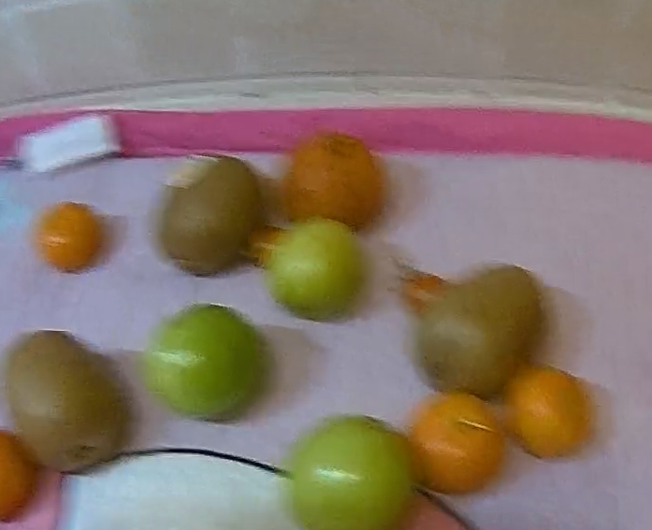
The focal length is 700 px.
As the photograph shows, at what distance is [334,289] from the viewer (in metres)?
0.331

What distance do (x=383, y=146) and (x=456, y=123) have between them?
46 millimetres

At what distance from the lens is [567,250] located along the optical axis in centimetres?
36.0

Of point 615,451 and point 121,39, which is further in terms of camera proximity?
point 121,39

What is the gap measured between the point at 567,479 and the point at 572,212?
0.523ft

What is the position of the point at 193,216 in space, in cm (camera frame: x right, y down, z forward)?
(-6.7, -2.6, 35.5)

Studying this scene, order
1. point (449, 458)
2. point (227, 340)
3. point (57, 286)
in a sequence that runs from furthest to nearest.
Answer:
point (57, 286)
point (227, 340)
point (449, 458)

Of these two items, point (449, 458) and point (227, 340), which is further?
point (227, 340)

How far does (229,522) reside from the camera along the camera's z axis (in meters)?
0.281

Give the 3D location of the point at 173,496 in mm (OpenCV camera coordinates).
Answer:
(-68, 100, 292)

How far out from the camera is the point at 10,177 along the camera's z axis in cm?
44.6

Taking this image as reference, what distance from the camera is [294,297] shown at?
0.335 m

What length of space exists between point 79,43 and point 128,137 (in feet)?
0.249

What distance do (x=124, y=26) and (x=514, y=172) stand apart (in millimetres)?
260

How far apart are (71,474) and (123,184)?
0.197 m

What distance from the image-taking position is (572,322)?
33.0cm

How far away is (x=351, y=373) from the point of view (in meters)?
0.326

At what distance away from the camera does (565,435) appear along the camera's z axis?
273 mm

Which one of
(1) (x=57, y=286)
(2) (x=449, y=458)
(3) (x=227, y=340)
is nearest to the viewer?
(2) (x=449, y=458)

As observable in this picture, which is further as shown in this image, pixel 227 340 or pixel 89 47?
pixel 89 47

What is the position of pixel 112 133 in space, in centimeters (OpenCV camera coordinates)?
(-14.0, -9.1, 44.8)

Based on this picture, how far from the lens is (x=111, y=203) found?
422mm

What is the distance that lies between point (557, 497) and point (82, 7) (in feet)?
1.302
